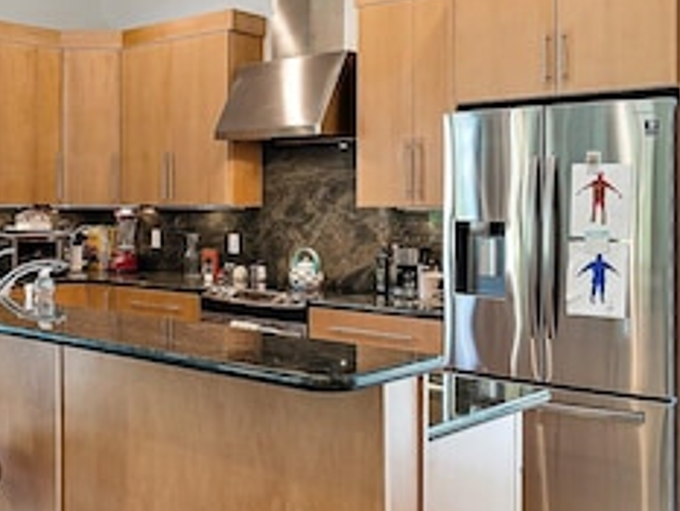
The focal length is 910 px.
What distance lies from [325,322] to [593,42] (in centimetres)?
172

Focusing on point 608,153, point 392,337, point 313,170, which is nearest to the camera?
point 608,153

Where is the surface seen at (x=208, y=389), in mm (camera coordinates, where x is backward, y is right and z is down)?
(-2138, -315, 314)

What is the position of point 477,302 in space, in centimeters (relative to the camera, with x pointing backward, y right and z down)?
(-399, 54, 19)

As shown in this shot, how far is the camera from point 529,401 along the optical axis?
7.69ft

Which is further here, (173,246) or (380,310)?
(173,246)

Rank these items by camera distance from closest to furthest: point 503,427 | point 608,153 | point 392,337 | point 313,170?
point 503,427
point 608,153
point 392,337
point 313,170

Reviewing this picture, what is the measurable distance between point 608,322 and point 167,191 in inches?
110

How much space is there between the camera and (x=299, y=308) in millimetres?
4565

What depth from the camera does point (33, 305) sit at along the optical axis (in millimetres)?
2558

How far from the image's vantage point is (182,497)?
7.21 ft

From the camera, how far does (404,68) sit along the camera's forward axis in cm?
453

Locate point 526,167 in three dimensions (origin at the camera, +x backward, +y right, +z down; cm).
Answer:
(-382, 72, -36)

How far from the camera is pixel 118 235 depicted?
6.11 meters

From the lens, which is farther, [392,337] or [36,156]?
[36,156]

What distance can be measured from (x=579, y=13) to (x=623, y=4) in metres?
0.16

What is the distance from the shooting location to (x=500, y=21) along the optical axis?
395 cm

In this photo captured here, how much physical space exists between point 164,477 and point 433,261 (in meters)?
2.81

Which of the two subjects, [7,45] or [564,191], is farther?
[7,45]

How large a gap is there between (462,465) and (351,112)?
10.0 feet

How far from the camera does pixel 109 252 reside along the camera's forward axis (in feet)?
19.7

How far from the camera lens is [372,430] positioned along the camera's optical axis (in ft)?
6.20

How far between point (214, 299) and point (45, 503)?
240 centimetres
